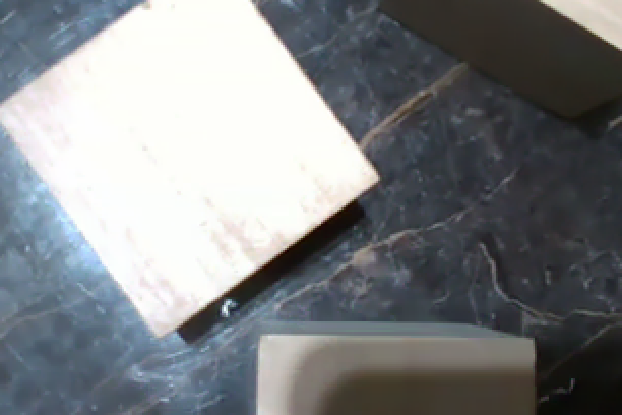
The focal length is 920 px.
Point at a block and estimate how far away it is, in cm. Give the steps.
Position in the image: (188, 145)
Edge pixels: (104, 32), (269, 259)
Size in the image = √((269 - 104)² + (259 - 32)²) = 281 px
Real size ≈ 6.0 cm
Depth = focal length × real size / size in the image = 920 × 6.0 / 281 = 19.6 cm
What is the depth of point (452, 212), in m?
0.25
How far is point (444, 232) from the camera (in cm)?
25.0
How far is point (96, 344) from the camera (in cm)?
25.0
